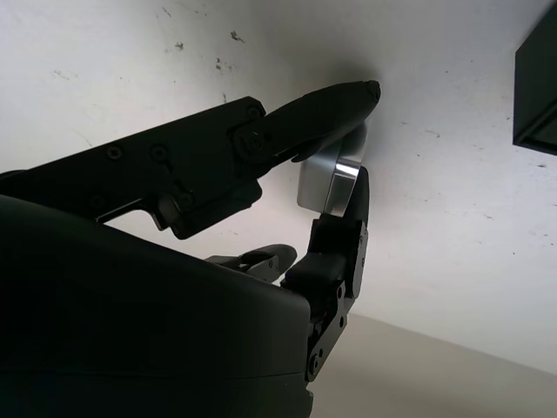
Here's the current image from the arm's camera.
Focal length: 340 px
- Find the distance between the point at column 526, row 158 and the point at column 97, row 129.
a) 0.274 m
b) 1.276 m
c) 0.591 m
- a
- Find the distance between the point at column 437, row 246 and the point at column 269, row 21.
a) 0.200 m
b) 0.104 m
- a
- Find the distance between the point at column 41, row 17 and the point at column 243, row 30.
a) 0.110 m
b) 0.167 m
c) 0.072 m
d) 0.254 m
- a
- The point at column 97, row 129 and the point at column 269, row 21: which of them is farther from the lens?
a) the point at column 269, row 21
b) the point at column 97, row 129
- b
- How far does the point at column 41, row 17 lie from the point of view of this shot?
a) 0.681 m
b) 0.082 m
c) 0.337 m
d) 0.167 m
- d
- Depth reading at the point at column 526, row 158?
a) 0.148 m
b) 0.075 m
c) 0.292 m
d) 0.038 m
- a
